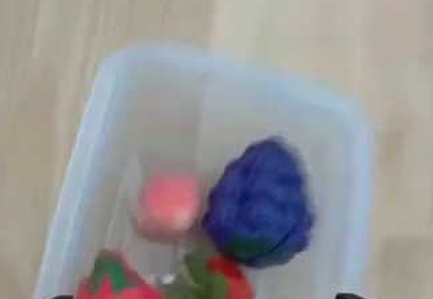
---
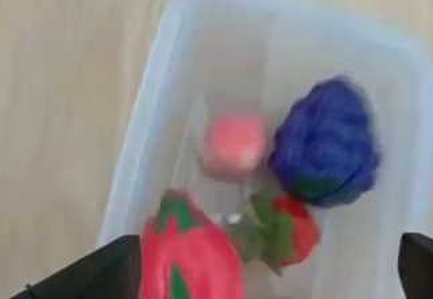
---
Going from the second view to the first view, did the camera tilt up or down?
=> up
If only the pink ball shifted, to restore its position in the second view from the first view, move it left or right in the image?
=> right
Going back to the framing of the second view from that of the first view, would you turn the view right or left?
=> left
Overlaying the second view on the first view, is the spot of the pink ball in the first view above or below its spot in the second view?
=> below
